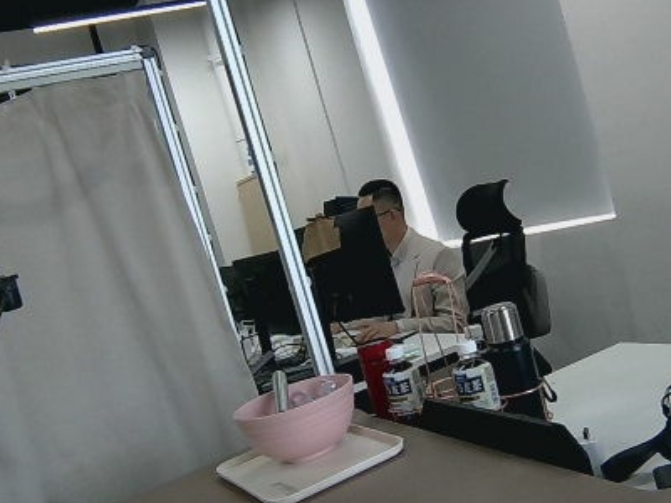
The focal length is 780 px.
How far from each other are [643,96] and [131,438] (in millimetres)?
2278

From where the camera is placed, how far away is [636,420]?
122.0cm

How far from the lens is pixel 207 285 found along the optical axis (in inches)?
78.64

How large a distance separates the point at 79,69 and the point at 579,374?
4.517 ft

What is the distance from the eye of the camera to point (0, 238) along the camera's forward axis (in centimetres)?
185.1

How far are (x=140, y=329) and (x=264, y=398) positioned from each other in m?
0.692

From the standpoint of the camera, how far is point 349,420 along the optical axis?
1233 millimetres

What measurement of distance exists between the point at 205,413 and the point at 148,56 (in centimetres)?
91.3

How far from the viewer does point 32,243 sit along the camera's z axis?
1875mm

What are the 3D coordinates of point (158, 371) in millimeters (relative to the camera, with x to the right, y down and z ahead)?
(-429, 293, 1922)

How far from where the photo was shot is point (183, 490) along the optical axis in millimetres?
1270

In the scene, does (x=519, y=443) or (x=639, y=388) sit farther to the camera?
(x=639, y=388)

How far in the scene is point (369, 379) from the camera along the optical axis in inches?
54.16

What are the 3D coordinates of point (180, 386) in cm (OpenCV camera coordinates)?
(-38.0, 33.3, 193.7)

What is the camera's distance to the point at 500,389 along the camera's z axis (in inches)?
46.70

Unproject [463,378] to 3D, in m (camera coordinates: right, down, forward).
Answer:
(0.195, 0.193, 1.165)

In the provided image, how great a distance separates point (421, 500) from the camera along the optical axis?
36.11 inches

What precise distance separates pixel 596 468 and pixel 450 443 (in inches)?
8.05

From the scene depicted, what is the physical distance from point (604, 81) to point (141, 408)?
7.478 feet
